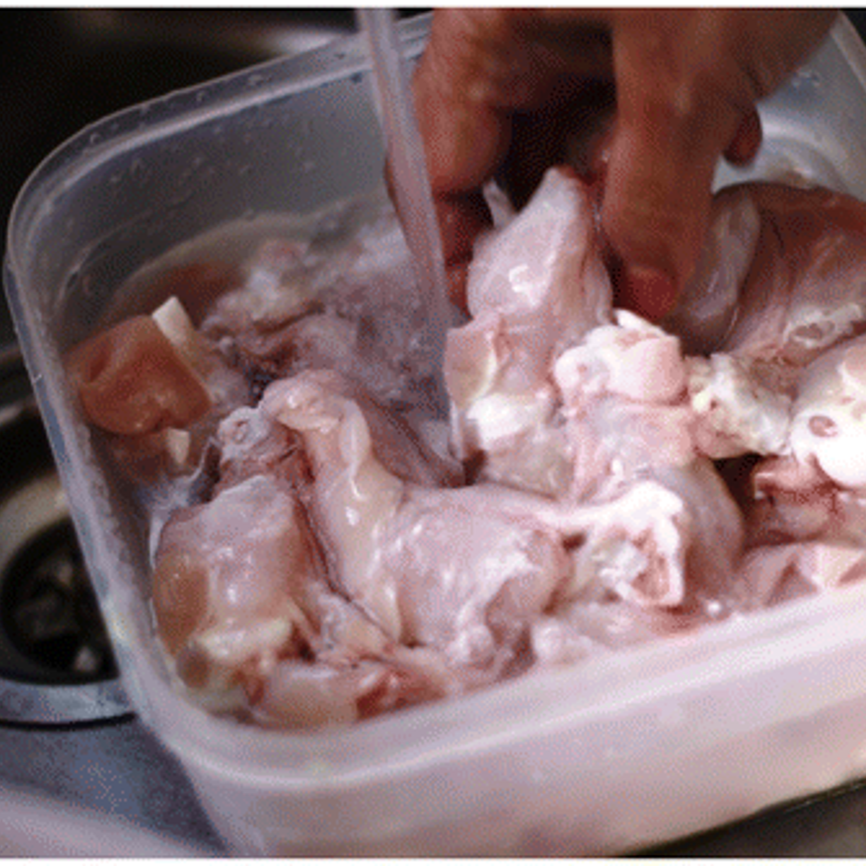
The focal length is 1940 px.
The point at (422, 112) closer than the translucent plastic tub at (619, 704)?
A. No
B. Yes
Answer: A.
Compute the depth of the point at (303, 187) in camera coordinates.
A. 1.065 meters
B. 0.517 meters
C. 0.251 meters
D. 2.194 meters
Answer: B.
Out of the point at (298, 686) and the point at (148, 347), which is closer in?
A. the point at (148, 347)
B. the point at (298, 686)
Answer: B.
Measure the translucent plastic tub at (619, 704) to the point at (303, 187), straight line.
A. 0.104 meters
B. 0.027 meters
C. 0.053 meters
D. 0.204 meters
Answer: D.
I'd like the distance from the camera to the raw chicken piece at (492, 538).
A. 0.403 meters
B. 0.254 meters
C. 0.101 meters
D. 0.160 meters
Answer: A.
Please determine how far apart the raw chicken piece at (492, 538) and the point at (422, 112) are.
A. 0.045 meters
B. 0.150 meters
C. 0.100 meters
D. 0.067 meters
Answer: C.
